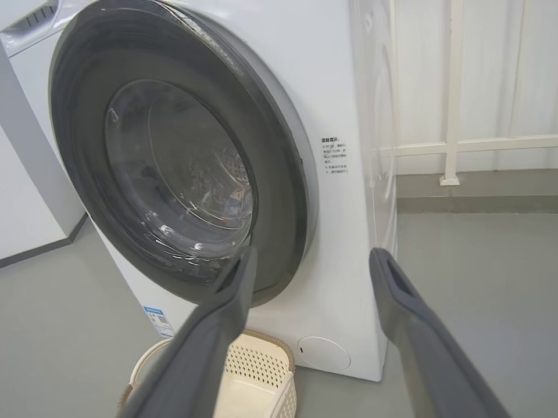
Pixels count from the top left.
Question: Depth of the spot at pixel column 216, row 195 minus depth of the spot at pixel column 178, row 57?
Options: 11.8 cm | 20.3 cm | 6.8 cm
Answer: 20.3 cm

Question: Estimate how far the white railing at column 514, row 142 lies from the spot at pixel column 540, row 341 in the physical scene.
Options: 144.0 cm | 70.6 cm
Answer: 70.6 cm

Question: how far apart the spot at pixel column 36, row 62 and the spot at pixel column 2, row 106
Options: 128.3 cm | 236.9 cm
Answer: 128.3 cm

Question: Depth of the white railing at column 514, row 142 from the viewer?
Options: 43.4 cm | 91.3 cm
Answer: 91.3 cm

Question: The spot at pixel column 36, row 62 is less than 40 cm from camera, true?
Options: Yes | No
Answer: No

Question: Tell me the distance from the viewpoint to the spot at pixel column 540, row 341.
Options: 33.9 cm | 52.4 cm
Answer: 52.4 cm

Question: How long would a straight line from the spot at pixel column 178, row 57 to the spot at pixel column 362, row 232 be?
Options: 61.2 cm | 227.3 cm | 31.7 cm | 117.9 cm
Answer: 31.7 cm

